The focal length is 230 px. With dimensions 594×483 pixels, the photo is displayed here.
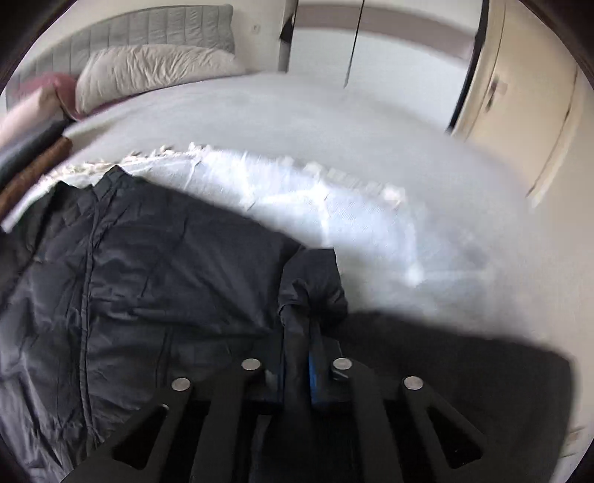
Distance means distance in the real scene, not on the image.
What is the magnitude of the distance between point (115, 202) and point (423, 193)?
344mm

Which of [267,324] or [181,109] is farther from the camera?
[181,109]

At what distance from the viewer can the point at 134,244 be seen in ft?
0.483

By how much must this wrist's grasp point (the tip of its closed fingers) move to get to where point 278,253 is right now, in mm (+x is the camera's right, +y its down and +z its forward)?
(-14, -42, 17)

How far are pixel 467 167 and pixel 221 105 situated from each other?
0.587 m

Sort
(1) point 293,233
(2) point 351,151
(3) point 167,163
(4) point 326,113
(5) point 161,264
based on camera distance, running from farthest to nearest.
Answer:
(4) point 326,113 > (2) point 351,151 > (3) point 167,163 > (1) point 293,233 > (5) point 161,264

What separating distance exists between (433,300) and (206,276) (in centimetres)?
15.6

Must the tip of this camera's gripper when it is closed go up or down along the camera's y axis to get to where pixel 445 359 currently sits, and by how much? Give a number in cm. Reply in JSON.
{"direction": "down", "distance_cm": 2.6}

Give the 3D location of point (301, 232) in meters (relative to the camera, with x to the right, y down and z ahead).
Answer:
(0.001, -0.024, 0.179)

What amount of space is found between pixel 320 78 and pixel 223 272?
6.988 feet

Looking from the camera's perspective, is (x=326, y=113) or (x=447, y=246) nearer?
(x=447, y=246)

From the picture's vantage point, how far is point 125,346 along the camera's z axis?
10.2 centimetres

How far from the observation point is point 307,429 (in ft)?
0.214

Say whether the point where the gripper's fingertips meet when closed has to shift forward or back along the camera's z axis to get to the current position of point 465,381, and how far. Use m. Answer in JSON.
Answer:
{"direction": "back", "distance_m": 0.025}

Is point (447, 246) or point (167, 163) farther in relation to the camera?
point (167, 163)

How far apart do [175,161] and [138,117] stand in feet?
1.411

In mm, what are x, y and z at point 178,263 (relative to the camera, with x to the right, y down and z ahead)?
(-82, 1, 140)

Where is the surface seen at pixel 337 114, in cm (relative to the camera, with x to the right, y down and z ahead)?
(8.5, -33.5, 43.7)

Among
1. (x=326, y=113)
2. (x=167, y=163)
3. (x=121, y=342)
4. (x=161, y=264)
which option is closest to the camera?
(x=121, y=342)

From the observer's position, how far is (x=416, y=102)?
1.196m

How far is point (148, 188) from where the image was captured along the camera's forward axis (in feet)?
0.597

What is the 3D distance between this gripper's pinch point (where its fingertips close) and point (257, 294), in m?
0.031

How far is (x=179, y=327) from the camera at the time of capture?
0.115m

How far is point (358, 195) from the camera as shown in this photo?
0.667 feet

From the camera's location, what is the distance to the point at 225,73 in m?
0.843

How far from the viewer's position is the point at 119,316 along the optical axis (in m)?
0.113

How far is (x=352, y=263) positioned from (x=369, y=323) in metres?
0.047
